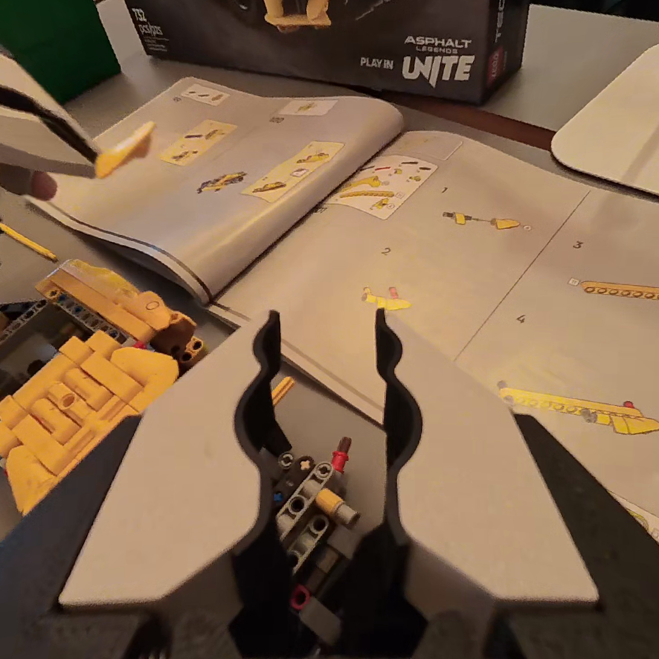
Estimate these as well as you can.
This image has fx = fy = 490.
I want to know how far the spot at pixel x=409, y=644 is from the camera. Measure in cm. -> 15.0 cm.
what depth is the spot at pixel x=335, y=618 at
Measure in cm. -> 14.8 cm.
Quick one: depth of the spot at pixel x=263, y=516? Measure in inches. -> 2.8 in.
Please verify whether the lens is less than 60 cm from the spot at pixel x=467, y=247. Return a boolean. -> True
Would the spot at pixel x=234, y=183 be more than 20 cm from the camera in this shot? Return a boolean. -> True
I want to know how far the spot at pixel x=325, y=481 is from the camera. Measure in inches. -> 7.0 in.
